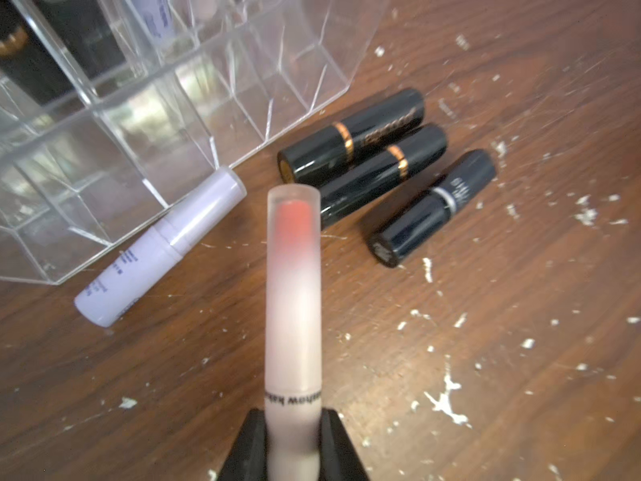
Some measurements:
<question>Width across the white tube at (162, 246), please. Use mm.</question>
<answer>18</answer>
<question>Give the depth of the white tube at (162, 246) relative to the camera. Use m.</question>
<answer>0.114</answer>
